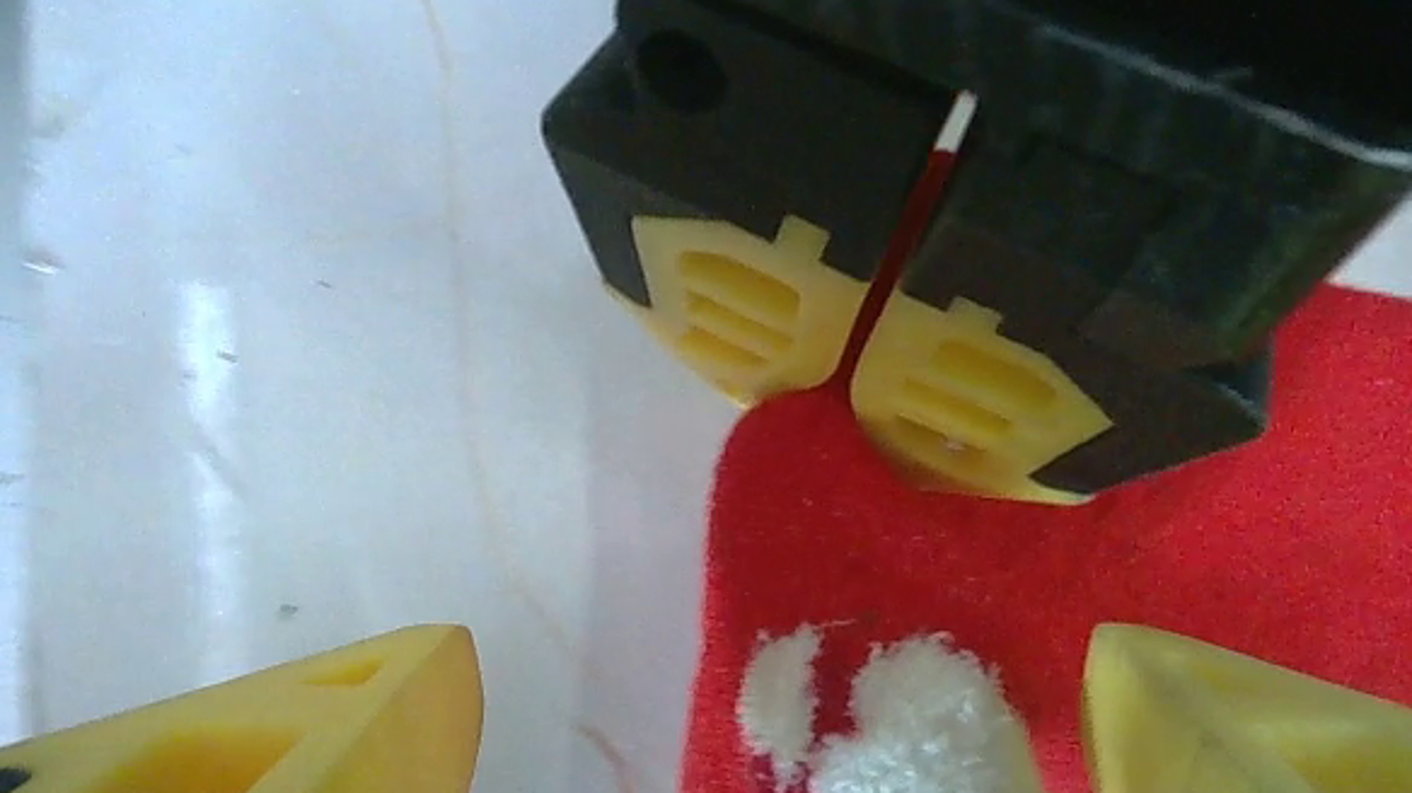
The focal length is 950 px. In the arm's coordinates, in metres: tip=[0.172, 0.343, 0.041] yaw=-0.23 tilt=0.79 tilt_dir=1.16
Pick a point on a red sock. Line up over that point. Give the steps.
Red sock: at (1362, 552)
Going straight down, the gripper lands at: (779, 675)
Offset right in the picture ~ 0.078 m
Offset up in the picture ~ 0.014 m
Picture right, in the arm's axes = (cos(yaw), sin(yaw)) = (cos(-0.23), sin(-0.23)) = (0.974, -0.228)
Picture up, in the arm's axes = (-sin(yaw), cos(yaw)) = (0.228, 0.974)
Move = offset right * picture right + offset up * picture up = 0.078 * (0.974, -0.228) + 0.014 * (0.228, 0.974) = (0.079, -0.004) m
New position = tip + move = (0.172, 0.343) + (0.079, -0.004) = (0.251, 0.339) m
Distance to move = sqrt(0.079**2 + (-0.004)**2) = 0.079 m
Already lined up (within 0.02 m)? 0.079 >= 0.02, so no
